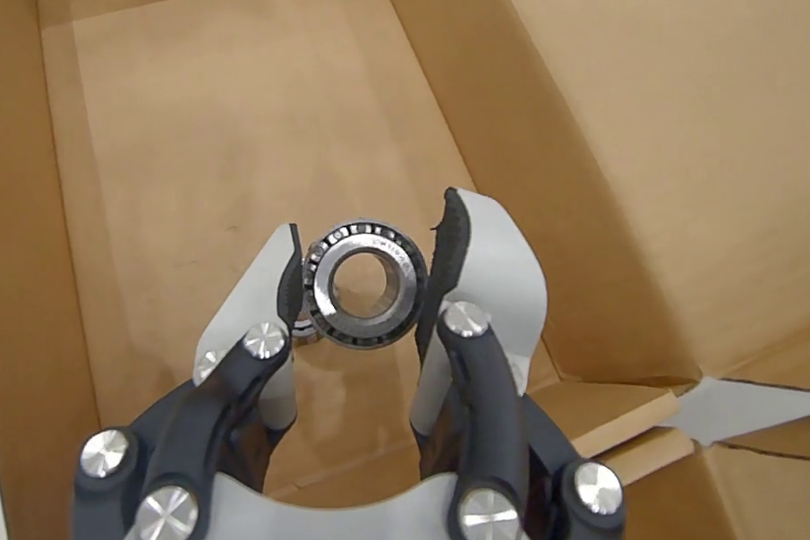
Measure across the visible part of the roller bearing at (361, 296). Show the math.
Actual size ≈ 3.6 cm
Opposite edges: (353, 349), (374, 221)
Size in pixels = √((374 - 353)² + (349 - 221)²) = 130 px
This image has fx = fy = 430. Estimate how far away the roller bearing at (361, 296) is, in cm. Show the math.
Distance = focal length · actual size / size in pixels = 430 · 3.6 / 130 = 11.9 cm
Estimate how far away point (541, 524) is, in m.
0.065
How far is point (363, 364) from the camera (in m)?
0.188
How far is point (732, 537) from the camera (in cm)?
11.8
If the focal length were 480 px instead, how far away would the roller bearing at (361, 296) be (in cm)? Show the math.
Distance = focal length · actual size / size in pixels = 480 · 3.6 / 130 = 13.3 cm
